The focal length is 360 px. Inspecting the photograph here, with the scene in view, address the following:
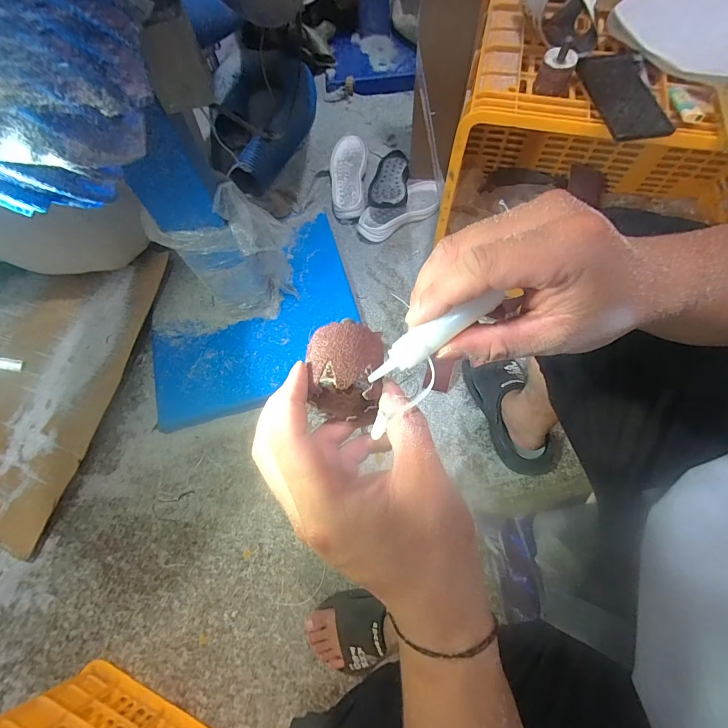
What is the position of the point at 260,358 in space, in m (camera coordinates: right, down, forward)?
(-0.242, -0.012, 0.844)

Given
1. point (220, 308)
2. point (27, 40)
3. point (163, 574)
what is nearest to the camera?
point (27, 40)

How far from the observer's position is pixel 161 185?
542mm

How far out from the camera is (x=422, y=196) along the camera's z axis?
3.423ft

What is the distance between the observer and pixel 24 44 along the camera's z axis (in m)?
0.14

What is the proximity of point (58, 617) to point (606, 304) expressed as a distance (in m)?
1.04

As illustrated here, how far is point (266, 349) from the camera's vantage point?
2.787 feet

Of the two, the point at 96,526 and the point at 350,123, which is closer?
the point at 96,526

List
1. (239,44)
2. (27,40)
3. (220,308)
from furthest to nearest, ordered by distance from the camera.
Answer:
(239,44)
(220,308)
(27,40)

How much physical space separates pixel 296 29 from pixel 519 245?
1.44 metres

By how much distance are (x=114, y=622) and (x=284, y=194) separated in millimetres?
1096

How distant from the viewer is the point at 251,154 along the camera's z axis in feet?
3.33

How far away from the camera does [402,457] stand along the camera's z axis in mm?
171

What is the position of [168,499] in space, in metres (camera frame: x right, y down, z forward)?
(-0.423, 0.292, 0.781)

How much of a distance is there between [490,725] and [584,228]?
8.57 inches

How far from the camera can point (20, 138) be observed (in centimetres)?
15.5

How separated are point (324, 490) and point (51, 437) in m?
0.97

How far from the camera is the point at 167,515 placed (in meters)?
0.77

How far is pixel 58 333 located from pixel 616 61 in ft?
4.21

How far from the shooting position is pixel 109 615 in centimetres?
70.8

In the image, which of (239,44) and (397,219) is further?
(239,44)

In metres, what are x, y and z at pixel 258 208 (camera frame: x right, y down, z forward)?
(-0.198, -0.290, 0.676)

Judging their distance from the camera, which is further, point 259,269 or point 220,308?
point 220,308
